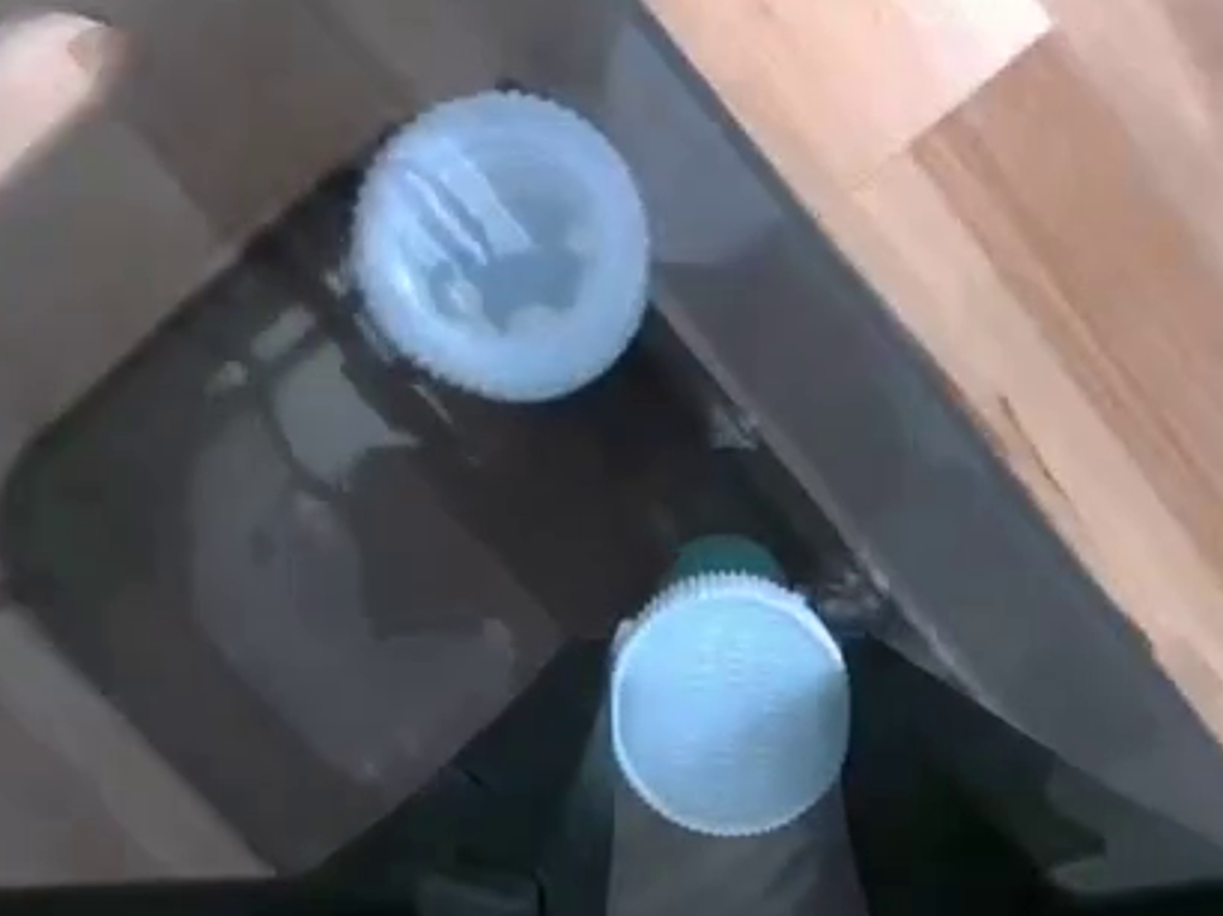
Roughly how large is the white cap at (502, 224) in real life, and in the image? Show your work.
Physical size ≈ 3.4 cm
Edges: (502, 93), (502, 398)
Size in pixels = 398 - 93 = 305 px
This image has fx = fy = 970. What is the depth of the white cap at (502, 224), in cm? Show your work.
Distance from the camera = focal length · physical size / size in pixels = 970 · 3.4 / 305 = 10.8 cm
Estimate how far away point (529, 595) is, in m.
0.18
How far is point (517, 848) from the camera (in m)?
0.06
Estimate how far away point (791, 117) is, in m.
0.17
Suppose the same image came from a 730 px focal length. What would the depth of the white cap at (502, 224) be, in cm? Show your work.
Distance from the camera = focal length · physical size / size in pixels = 730 · 3.4 / 305 = 8.1 cm
